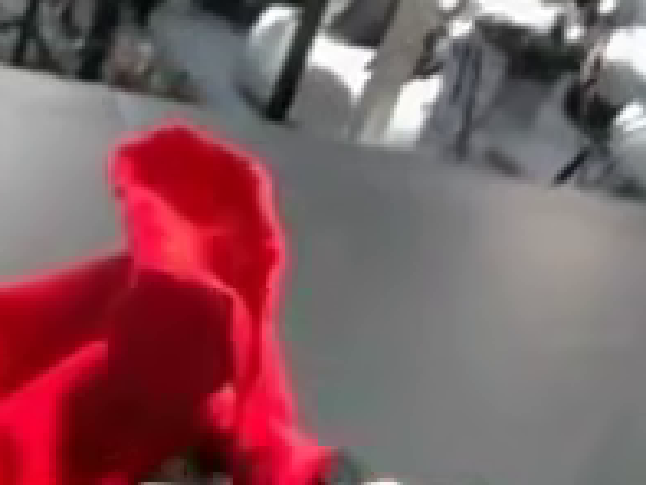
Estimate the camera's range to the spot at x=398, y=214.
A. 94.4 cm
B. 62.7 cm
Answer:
B
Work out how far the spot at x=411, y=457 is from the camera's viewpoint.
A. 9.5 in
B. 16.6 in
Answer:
B
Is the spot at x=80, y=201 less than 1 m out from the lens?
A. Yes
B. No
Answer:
A
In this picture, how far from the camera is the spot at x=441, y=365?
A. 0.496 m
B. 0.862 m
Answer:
A
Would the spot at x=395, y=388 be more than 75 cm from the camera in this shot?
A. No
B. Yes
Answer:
A
